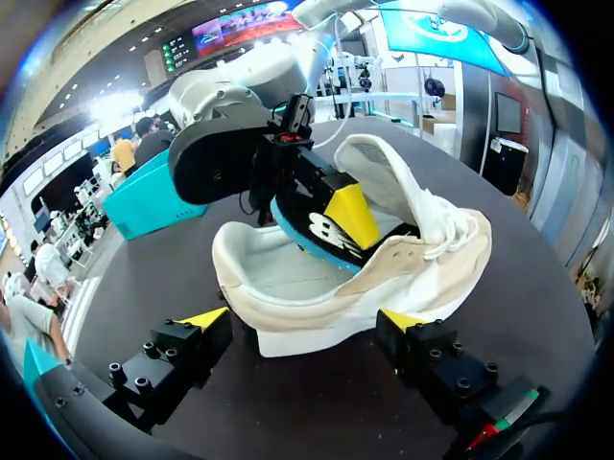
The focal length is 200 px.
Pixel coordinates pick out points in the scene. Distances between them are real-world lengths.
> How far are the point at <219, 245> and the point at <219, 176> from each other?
~56 mm
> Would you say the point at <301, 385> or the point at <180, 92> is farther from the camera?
The point at <180, 92> is farther.
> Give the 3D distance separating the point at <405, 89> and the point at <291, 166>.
They're about 4451 mm apart.
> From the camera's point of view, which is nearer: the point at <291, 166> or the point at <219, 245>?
Should be the point at <219, 245>.
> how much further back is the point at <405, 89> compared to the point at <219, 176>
Roughly 2763 mm farther from the camera.
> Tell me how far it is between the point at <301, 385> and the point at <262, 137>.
They're about 211 mm apart.
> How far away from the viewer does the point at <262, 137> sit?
That's 141 mm.
